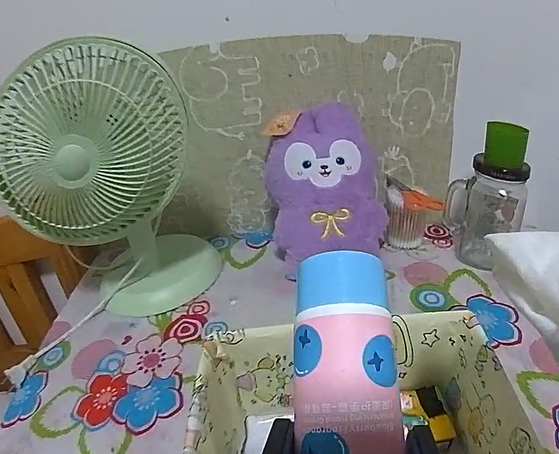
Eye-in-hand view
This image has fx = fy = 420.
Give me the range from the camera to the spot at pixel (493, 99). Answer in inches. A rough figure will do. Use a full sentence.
The estimated depth of the spot at pixel (493, 99) from the camera is 21 in.
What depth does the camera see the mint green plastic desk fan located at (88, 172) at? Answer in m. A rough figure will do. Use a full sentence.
Relative to the camera, the mint green plastic desk fan located at (88, 172) sits at a depth of 0.35 m.
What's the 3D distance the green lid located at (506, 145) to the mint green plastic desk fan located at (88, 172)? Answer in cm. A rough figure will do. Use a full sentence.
Going straight from the green lid located at (506, 145) to the mint green plastic desk fan located at (88, 172) covers 44 cm.
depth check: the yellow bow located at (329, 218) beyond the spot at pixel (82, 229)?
yes
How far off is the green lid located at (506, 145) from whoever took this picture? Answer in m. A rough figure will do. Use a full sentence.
The distance between the lens and the green lid located at (506, 145) is 0.42 m.
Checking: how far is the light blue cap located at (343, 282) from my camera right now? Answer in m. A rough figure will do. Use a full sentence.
In camera coordinates, the light blue cap located at (343, 282) has a depth of 0.11 m.
